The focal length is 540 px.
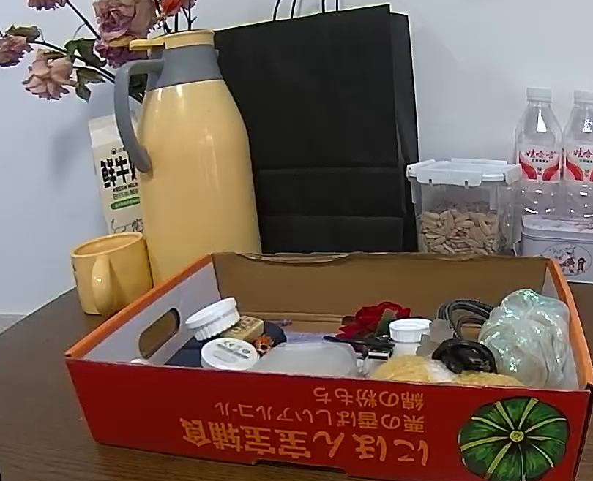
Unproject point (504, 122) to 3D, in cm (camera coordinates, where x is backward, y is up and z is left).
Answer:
(-68.5, 16.9, -27.0)

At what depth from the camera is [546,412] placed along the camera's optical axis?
240 millimetres

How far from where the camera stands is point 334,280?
507mm

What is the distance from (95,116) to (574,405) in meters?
0.920

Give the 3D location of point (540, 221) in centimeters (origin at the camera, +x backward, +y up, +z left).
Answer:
(-60.3, 3.3, -28.5)

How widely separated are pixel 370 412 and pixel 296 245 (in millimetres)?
460

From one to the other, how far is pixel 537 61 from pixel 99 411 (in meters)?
0.645

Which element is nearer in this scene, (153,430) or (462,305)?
(153,430)

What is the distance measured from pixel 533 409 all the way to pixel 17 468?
352 millimetres

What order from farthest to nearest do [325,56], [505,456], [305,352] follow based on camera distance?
[325,56], [305,352], [505,456]

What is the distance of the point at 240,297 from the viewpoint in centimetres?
54.6

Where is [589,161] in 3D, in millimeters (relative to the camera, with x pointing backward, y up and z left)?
(-605, 116, -355)

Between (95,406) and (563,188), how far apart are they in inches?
22.73

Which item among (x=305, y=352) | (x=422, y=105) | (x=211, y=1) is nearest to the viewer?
(x=305, y=352)

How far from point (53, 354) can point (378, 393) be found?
0.408 m

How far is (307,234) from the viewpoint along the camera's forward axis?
28.06 inches

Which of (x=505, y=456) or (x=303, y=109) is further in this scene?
(x=303, y=109)

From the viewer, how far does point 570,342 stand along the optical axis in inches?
11.53

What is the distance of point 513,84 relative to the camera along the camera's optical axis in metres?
0.666

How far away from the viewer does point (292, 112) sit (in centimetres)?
68.6

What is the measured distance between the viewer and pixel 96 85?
0.920 m

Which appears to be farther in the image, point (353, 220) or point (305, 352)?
point (353, 220)

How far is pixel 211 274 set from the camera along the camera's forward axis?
0.535 meters
